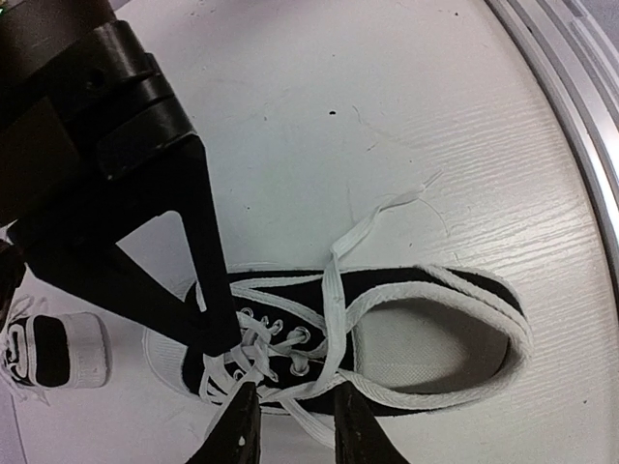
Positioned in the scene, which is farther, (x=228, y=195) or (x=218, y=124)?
(x=218, y=124)

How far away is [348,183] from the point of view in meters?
0.224

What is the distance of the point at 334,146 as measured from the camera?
0.770ft

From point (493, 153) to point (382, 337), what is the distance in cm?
14.4

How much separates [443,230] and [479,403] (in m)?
0.114

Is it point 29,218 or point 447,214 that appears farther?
point 447,214

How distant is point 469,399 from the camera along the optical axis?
104mm

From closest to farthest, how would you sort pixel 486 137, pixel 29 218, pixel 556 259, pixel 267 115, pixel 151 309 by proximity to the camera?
pixel 29 218 → pixel 151 309 → pixel 556 259 → pixel 486 137 → pixel 267 115

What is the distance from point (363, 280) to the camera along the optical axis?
0.152 metres

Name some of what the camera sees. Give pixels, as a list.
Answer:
- loose lace strand [334,291]

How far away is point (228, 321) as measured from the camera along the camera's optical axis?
0.116 meters

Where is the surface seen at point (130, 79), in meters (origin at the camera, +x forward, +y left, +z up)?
(0.051, 0.032, 0.027)

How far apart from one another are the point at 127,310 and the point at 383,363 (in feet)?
0.417

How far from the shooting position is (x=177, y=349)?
0.195 meters

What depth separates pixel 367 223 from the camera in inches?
8.44

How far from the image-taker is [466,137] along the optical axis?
204mm

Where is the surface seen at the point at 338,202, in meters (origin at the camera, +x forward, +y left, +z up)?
(0.224, -0.026, 0.016)

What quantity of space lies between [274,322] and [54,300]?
12.58 inches
